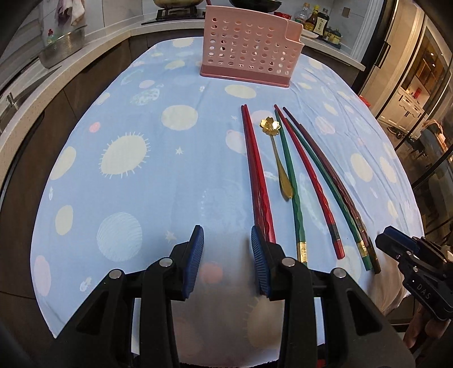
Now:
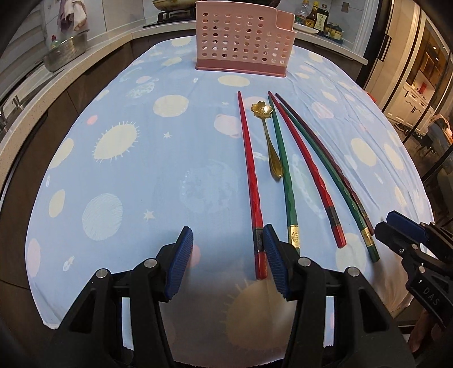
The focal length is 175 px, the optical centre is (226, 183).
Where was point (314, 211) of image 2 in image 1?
[319, 227]
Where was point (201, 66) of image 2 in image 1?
[207, 72]
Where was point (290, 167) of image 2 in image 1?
[298, 187]
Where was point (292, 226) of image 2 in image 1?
[301, 243]
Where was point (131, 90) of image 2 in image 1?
[135, 95]
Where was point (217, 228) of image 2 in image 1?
[236, 247]
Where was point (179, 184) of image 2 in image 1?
[197, 204]
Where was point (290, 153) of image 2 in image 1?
[297, 172]
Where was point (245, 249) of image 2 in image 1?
hidden
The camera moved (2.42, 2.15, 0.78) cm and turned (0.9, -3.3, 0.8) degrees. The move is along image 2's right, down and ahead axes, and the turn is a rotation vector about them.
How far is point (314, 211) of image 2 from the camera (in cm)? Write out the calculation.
Match in image 1: (319, 227)
Lens distortion: too large to triangulate
Depth ≈ 14.2 cm
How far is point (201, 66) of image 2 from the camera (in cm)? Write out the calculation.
Match in image 1: (207, 72)
Lens distortion: too large to triangulate
Depth ≈ 27.8 cm
